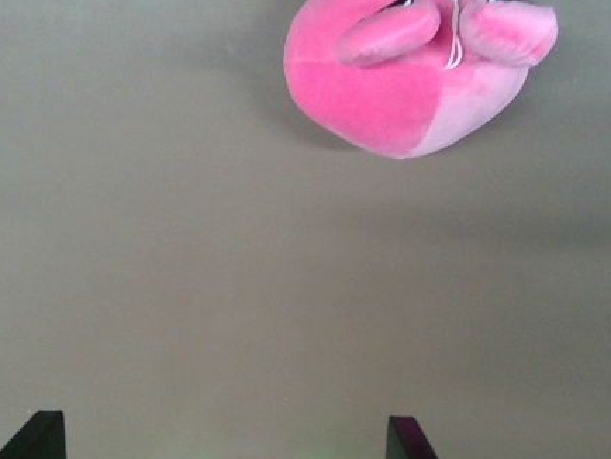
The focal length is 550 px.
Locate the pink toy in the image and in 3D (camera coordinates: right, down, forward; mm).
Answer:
(397, 85), at (59, -93, 362)

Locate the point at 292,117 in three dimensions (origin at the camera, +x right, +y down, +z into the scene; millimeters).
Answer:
(-13, -103, 507)

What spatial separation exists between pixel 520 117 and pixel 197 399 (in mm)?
449

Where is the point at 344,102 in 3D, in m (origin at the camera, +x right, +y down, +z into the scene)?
(0.027, -0.090, 0.392)

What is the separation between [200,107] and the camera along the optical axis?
0.51 metres

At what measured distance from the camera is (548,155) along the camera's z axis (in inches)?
20.12

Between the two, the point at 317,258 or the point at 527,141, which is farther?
the point at 317,258

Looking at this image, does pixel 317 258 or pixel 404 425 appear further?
pixel 317 258

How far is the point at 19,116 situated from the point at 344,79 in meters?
0.34

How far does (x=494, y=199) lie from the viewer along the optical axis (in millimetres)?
527

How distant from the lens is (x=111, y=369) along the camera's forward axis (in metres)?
0.61

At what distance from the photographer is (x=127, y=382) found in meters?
0.62

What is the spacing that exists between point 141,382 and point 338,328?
24.0 centimetres

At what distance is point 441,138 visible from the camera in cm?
40.6

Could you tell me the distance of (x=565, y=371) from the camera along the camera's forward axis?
587mm

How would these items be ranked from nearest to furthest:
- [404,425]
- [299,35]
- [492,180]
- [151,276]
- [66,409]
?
[404,425], [299,35], [492,180], [151,276], [66,409]

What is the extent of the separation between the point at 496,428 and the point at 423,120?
1.309 feet

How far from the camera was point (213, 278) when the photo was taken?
0.57 m
